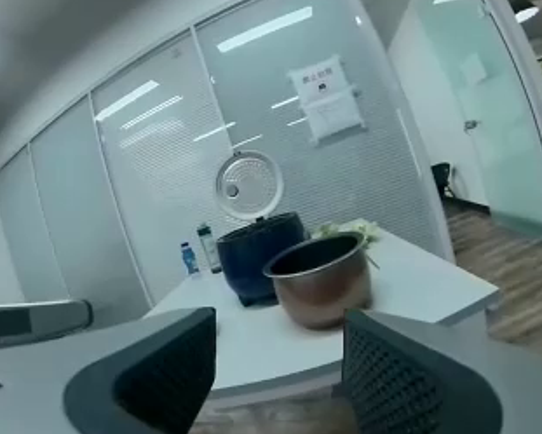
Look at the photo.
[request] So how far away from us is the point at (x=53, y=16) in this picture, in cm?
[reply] 167.8 centimeters
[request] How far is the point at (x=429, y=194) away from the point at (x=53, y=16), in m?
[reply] 3.605 meters
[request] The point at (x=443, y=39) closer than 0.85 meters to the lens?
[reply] nope
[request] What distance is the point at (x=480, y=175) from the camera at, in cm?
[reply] 221.9 centimeters
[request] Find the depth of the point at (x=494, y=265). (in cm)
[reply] 158.9 centimeters
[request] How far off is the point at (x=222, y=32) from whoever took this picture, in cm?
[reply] 157.7 centimeters
